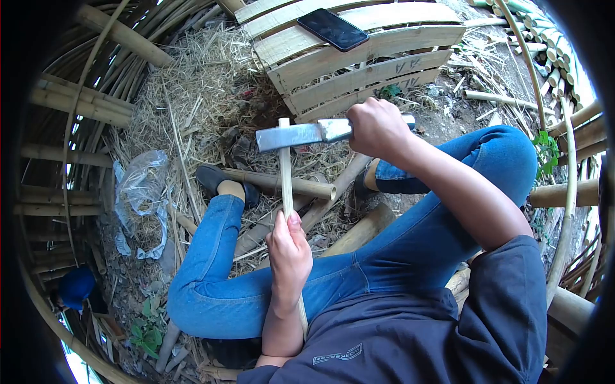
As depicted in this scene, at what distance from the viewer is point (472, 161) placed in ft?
0.784

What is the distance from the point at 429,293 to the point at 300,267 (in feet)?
0.838

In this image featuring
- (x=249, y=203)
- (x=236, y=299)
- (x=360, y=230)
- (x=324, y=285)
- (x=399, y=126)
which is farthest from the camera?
(x=249, y=203)

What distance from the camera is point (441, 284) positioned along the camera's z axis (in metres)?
0.317

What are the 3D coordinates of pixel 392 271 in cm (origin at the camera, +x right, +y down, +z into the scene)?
(15.4, 14.1, 34.1)

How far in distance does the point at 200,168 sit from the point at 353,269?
0.626 m

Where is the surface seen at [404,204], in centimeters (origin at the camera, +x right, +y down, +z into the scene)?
(29.9, 2.1, 59.9)

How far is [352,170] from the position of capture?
586 millimetres

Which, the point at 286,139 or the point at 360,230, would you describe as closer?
the point at 286,139

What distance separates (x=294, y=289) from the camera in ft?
0.887

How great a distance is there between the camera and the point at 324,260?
442mm

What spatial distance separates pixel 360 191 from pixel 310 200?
159mm

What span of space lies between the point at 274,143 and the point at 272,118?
49.4 cm

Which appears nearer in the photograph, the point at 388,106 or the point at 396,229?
the point at 388,106

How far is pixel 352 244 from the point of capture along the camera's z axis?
1.815 ft

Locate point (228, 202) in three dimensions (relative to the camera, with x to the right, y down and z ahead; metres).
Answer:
(-0.250, 0.012, 0.552)

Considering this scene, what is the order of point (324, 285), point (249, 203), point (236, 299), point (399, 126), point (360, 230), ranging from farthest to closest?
1. point (249, 203)
2. point (360, 230)
3. point (324, 285)
4. point (236, 299)
5. point (399, 126)

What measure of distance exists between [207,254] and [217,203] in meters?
0.176

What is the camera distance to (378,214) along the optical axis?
0.547 metres

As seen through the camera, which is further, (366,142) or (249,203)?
(249,203)

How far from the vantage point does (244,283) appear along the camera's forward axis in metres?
0.368

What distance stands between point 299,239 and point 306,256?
2.8 cm

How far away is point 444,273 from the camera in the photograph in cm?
29.7
